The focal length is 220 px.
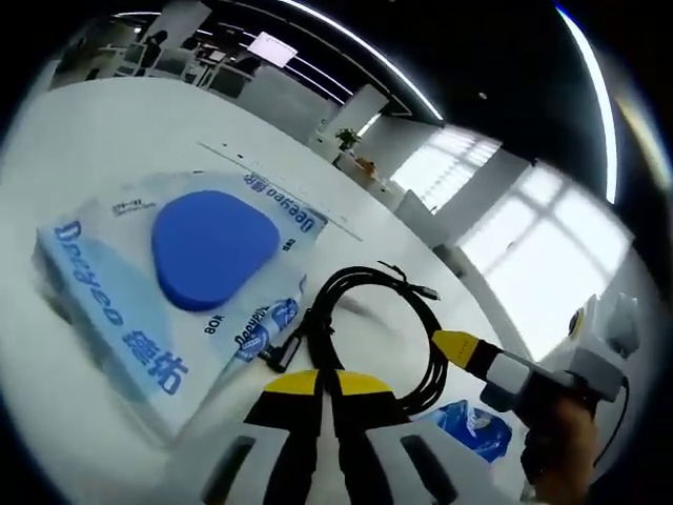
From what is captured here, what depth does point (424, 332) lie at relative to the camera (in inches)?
11.03

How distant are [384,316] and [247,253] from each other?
0.527ft

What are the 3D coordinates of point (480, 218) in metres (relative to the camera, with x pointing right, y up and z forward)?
(1.737, 0.579, 2.160)

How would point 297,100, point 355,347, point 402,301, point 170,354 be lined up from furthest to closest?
point 297,100
point 402,301
point 355,347
point 170,354

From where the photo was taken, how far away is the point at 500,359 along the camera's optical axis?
0.347 feet

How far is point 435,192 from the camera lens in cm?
292.1

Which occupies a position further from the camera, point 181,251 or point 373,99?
point 373,99

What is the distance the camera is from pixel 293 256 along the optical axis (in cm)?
17.6

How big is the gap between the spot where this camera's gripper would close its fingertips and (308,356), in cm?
1.4

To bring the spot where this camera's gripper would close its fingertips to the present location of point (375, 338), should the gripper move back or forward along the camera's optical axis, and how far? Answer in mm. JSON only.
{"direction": "forward", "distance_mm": 70}

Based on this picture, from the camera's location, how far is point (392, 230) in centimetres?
63.0

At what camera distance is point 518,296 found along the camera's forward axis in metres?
1.50

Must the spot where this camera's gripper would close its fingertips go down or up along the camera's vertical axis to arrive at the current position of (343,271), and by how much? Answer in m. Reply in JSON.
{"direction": "up", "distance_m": 0.047}

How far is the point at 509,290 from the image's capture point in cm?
159.7

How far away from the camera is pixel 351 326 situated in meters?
0.18

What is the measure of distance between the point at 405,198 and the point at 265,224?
1297mm

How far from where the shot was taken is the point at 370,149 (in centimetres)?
497.6

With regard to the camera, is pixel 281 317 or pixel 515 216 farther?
pixel 515 216

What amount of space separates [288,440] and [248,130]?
533mm

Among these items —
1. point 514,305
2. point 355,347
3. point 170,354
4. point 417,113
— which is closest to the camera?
point 170,354

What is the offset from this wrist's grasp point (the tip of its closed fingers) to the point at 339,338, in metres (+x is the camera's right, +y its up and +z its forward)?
(0.008, -0.002, 0.037)

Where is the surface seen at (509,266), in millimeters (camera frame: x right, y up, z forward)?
(1737, 9, 1679)

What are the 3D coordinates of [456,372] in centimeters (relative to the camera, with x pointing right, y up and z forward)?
(18.5, -15.6, 26.8)

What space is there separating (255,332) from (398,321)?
187mm

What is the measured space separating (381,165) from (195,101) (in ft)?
15.16

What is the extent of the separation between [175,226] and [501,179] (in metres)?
3.11

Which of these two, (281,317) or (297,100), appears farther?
(297,100)
